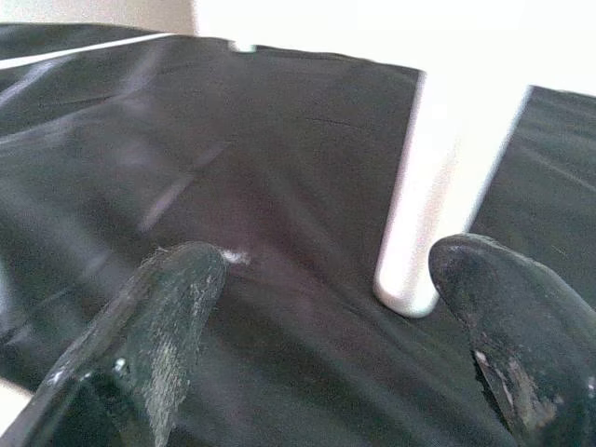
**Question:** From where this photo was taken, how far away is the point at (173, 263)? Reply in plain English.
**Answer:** The distance between the lens and the point at (173, 263) is 3.1 in.

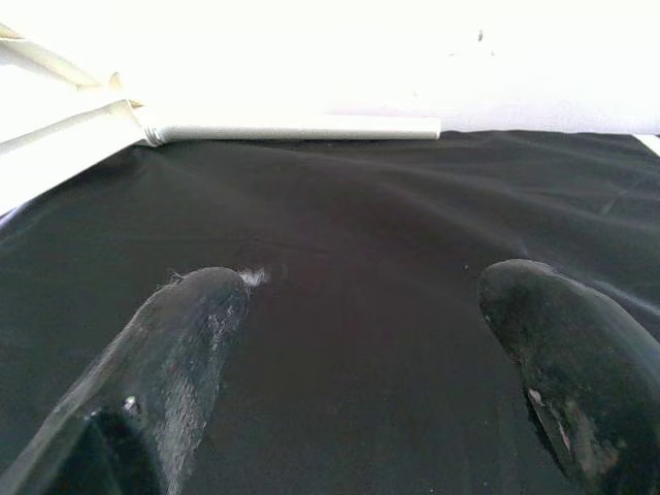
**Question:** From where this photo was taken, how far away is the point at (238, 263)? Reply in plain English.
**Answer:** The distance between the lens and the point at (238, 263) is 11.6 in.

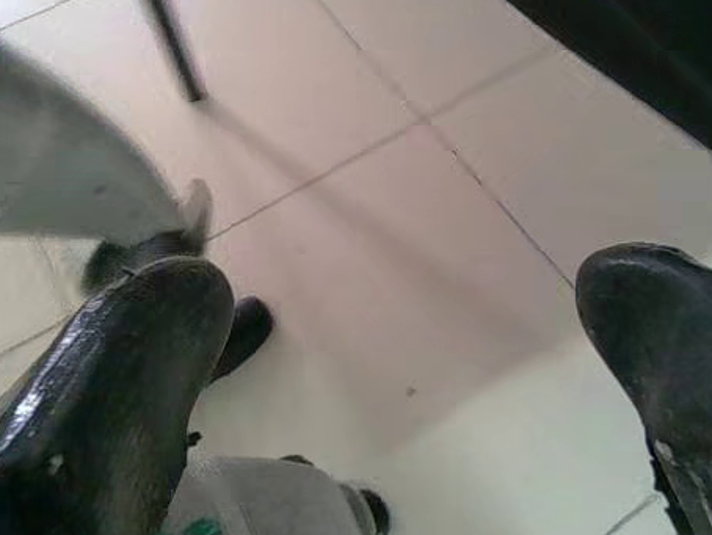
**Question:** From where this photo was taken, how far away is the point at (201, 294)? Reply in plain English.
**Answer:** The distance between the lens and the point at (201, 294) is 3.7 in.

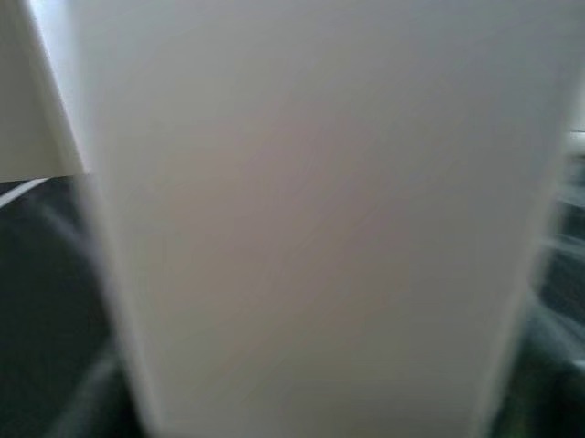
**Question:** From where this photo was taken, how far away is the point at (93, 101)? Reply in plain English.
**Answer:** The distance between the lens and the point at (93, 101) is 1.8 in.

